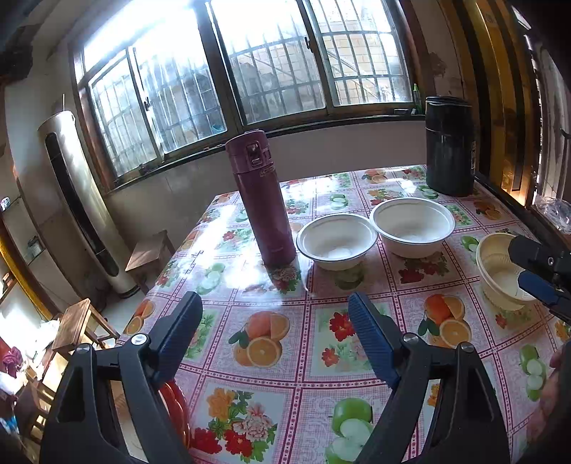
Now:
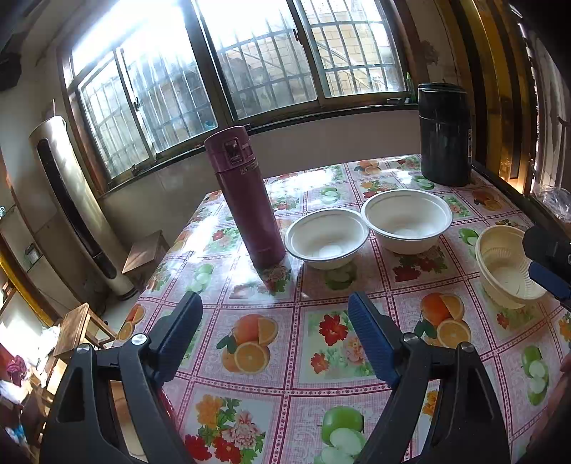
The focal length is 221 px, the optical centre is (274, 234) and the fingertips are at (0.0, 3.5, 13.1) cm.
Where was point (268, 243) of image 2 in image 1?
[281, 244]
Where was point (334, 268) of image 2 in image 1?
[344, 269]
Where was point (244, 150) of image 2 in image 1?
[264, 154]
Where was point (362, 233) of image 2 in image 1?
[370, 237]
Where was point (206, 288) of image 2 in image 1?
[217, 286]
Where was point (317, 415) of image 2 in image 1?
[328, 406]
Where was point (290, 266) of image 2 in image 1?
[300, 267]
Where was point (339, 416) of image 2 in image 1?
[349, 408]
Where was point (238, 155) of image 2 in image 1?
[258, 158]
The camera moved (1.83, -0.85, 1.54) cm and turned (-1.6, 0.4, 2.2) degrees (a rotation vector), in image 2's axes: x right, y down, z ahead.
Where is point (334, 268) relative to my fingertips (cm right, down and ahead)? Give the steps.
In image 1: (344, 269)
Lens distortion: small
Without the rotation = (344, 269) rotated by (1.6, -0.4, -2.2) degrees = (343, 260)
Disparity in x = 343 − 334 = 9 px, too small to triangulate
Depth ≈ 31.1 cm
Right of the camera ≈ 8.8 cm
Down from the camera ≈ 5.0 cm
From the fingertips = (right, down, depth) − fingertips = (8.8, 5.0, 31.1) − (0.0, 3.5, 13.1) = (8.8, 1.5, 18.0) cm
Between the fingers? no
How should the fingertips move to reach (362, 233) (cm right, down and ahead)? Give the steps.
In image 1: (370, 237)
Lens distortion: small
Without the rotation = (370, 237) rotated by (1.6, -0.4, -2.2) degrees = (368, 227)
Disparity in x = 368 − 362 = 6 px, too small to triangulate
Depth ≈ 31.4 cm
Right of the camera ≈ 13.2 cm
Down from the camera ≈ -0.1 cm
From the fingertips = (right, down, depth) − fingertips = (13.2, -0.1, 31.4) − (0.0, 3.5, 13.1) = (13.2, -3.6, 18.3) cm
Between the fingers? no
